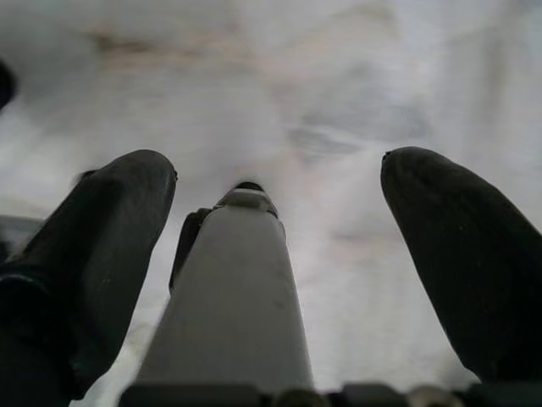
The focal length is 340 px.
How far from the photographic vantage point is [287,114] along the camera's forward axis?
2.084 feet

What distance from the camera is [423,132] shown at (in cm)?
68.0

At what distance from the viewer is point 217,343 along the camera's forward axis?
9.9cm

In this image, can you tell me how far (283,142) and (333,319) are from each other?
1.245 ft

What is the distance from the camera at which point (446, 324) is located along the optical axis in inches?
3.06

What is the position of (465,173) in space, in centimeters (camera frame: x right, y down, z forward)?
(4.2, -0.5, 7.5)

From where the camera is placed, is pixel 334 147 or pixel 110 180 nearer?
pixel 110 180

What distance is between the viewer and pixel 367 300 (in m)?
0.71

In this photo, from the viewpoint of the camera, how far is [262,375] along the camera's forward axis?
0.308ft

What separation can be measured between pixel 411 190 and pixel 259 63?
1.918 feet

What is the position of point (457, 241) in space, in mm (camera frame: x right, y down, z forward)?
(38, 9, 70)

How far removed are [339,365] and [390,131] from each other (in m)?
0.50

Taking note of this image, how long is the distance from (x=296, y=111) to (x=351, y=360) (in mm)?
536

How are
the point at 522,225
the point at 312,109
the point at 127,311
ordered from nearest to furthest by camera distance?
the point at 522,225, the point at 127,311, the point at 312,109

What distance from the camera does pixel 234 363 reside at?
0.10 m

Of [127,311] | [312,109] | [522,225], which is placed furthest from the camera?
[312,109]

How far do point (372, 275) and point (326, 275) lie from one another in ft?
0.32

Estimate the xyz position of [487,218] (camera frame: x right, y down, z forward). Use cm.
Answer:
(4.1, 0.4, 6.5)

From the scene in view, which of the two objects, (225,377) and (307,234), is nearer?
(225,377)

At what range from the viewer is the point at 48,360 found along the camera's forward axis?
7.0 cm

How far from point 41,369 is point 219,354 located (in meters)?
0.04

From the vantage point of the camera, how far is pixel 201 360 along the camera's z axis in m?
0.10
